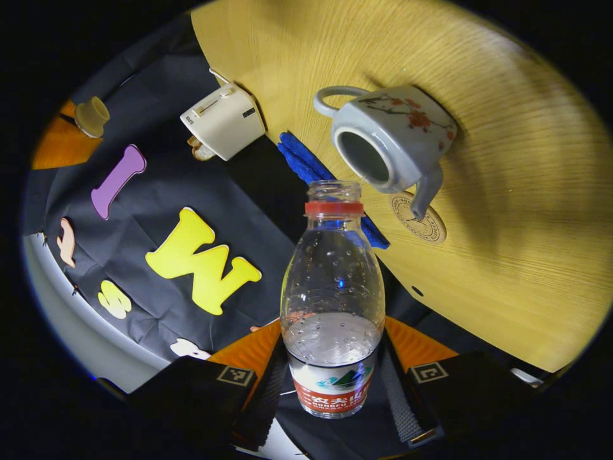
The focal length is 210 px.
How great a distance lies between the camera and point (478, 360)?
0.151ft

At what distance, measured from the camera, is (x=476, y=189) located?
11.1 cm

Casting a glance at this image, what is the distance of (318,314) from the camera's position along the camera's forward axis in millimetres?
87

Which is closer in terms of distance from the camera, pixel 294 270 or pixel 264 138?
pixel 294 270

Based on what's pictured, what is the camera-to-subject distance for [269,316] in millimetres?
670

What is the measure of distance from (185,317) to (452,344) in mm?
1076

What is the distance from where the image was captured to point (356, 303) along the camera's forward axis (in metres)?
0.09

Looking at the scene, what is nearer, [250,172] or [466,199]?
[466,199]

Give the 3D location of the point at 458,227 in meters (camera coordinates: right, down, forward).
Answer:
(0.152, -0.004, 0.164)

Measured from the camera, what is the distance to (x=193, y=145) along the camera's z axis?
42.7 cm

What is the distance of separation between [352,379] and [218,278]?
62.3cm

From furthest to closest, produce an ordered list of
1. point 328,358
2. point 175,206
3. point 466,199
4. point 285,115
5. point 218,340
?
point 218,340 > point 175,206 > point 285,115 > point 466,199 > point 328,358

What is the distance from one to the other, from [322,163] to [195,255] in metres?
0.51

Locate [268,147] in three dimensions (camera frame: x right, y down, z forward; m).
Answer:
(-0.124, -0.288, 0.579)

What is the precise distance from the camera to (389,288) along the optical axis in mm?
735

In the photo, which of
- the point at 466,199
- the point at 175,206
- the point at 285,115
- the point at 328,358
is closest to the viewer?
the point at 328,358

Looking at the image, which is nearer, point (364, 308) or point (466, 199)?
point (364, 308)

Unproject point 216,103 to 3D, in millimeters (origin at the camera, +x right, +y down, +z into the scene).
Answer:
(-201, -299, 320)

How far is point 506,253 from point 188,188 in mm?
725

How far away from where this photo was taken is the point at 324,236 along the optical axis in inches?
3.74

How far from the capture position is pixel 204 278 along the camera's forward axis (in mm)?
611

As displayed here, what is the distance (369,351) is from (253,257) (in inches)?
22.09

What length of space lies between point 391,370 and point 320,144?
0.34 metres
